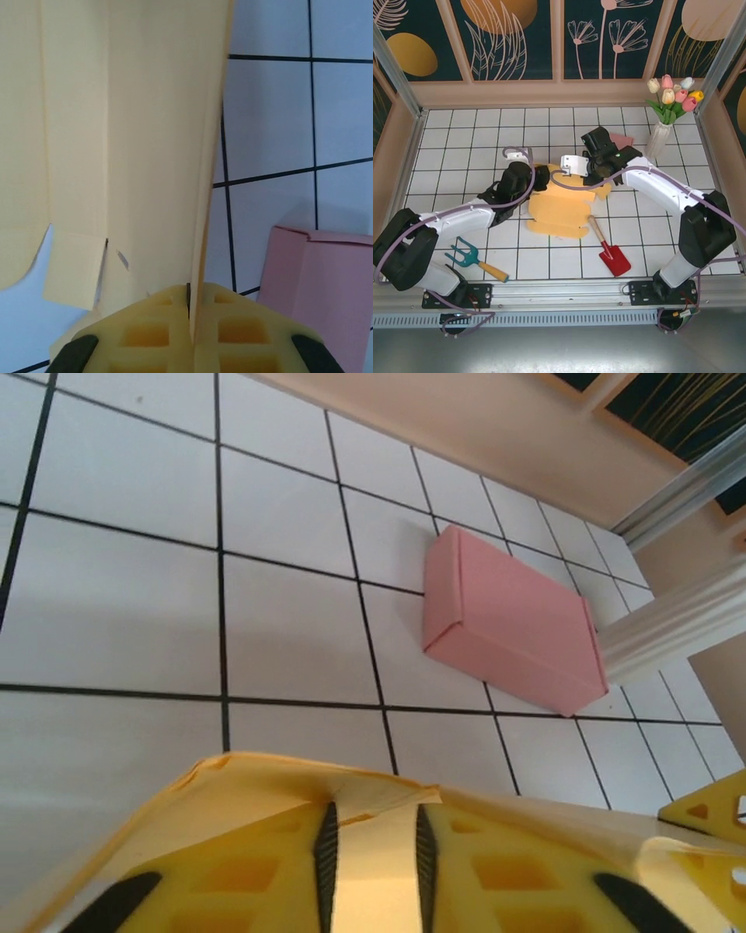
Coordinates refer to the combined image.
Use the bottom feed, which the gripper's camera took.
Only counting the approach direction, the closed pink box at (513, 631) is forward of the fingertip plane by 24.0 cm.
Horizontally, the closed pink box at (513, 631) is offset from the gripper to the right.
